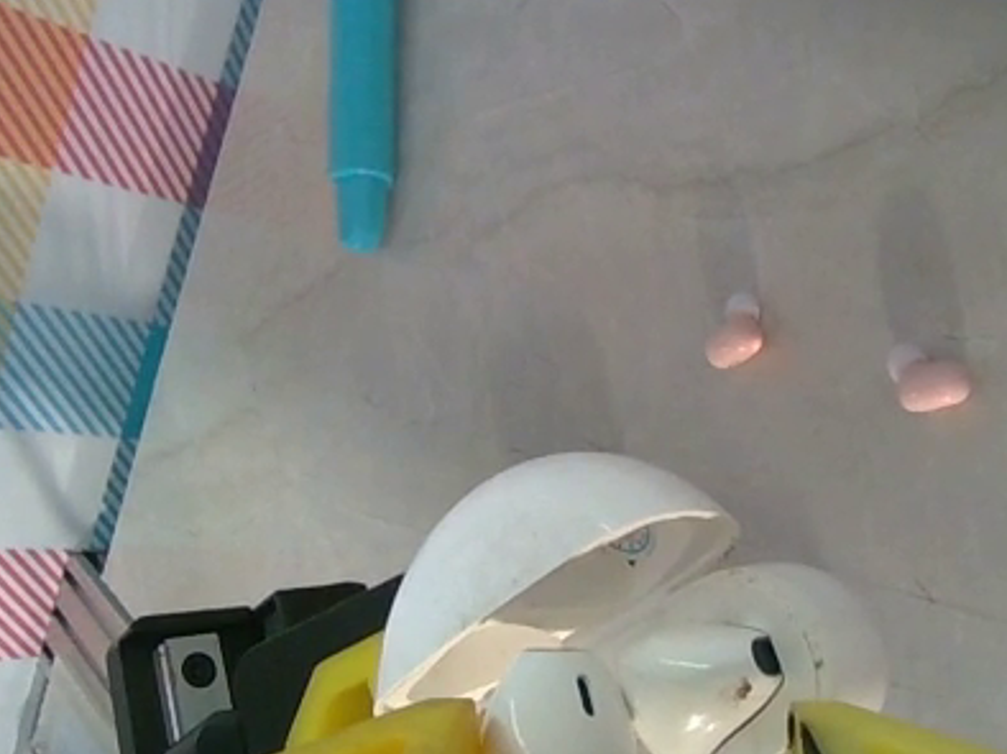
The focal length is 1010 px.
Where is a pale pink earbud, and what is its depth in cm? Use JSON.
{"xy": [931, 384], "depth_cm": 30.2}
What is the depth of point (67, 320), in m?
0.668
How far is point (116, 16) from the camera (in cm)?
63.2
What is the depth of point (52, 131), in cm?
62.6
